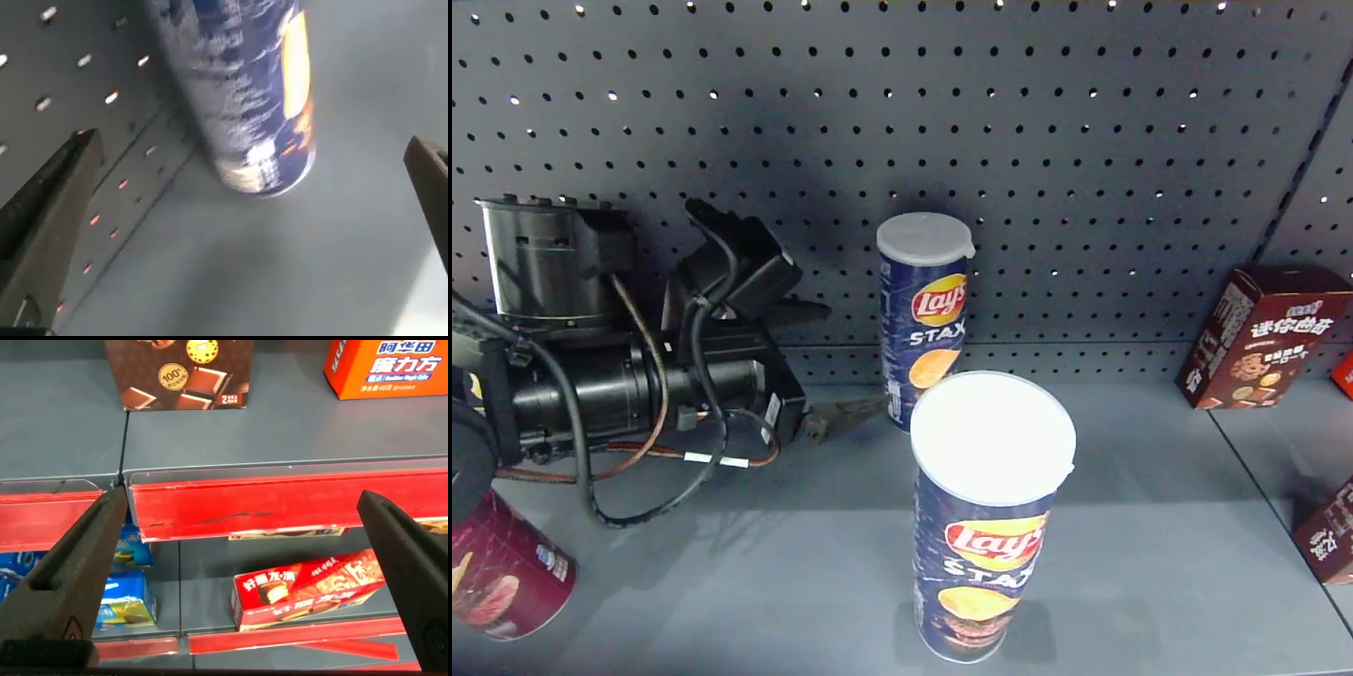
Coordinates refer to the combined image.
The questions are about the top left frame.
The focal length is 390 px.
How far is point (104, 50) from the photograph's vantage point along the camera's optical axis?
176 mm

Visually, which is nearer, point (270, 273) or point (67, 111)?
point (67, 111)

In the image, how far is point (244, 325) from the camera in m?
0.208

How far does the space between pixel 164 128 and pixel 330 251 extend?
0.395 feet

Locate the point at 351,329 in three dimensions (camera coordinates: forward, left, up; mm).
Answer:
(197, -65, -82)

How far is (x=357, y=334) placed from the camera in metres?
0.195

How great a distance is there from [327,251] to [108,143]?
0.134 metres

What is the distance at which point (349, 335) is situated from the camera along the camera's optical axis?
0.196m

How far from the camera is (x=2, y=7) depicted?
0.133 m

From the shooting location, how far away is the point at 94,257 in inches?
9.00

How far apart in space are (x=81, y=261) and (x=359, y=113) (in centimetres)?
20.0

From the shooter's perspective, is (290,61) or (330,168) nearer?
(290,61)

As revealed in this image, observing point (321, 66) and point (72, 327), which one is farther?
point (321, 66)

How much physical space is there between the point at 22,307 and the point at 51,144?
0.108 metres

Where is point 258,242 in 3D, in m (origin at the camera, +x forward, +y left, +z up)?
(0.230, -0.020, -0.044)

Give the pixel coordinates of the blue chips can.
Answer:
(241,81)

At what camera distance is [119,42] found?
0.596 ft

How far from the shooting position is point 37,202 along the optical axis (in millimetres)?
95
